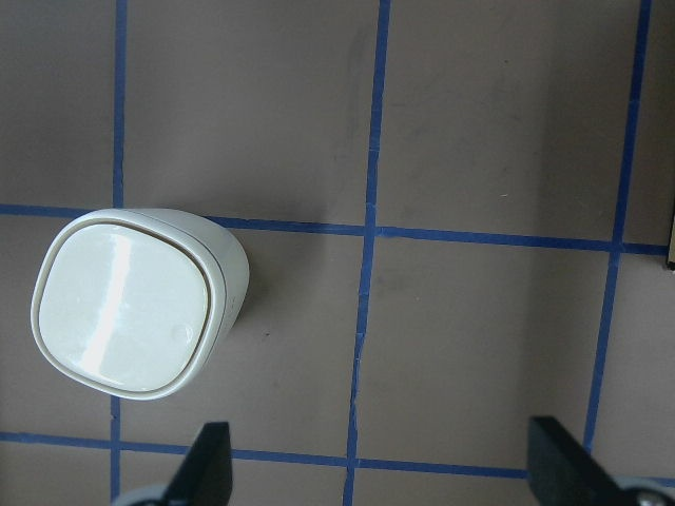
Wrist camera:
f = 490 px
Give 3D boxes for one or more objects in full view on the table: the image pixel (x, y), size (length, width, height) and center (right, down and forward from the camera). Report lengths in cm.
1. white plastic container: [132, 304], [12.9, 12.8, 13.9], [-14.6, 3.0, 40.9] cm

